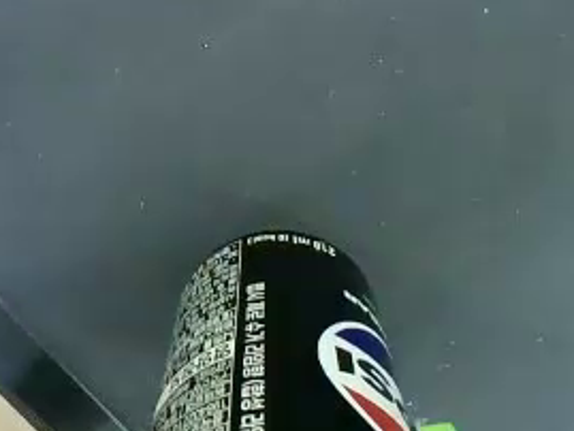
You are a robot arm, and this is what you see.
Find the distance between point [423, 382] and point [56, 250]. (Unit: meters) 0.109m
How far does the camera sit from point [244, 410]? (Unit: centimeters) 11.9cm
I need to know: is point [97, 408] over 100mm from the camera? Yes
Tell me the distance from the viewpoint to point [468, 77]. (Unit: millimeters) 181mm
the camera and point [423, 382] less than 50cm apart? Yes
